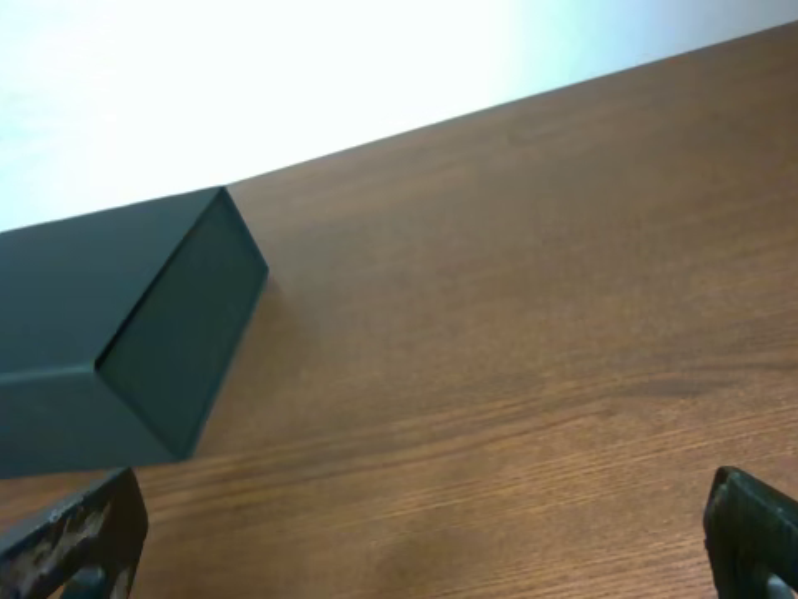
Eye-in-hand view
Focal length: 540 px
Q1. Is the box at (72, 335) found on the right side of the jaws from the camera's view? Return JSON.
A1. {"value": false}

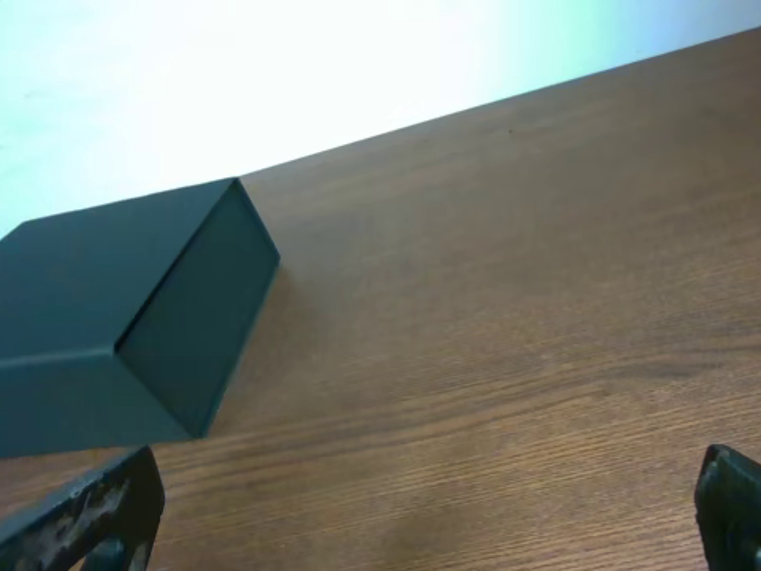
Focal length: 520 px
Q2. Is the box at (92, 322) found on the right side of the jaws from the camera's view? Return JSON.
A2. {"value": false}

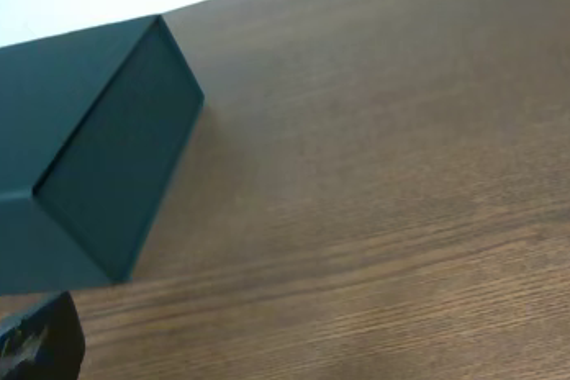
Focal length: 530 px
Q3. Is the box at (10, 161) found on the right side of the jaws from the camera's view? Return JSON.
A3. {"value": false}

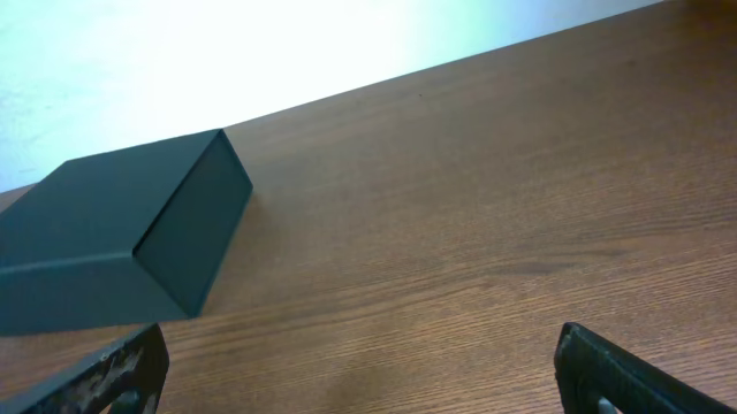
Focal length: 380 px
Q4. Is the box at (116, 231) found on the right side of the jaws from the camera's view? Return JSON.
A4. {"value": false}

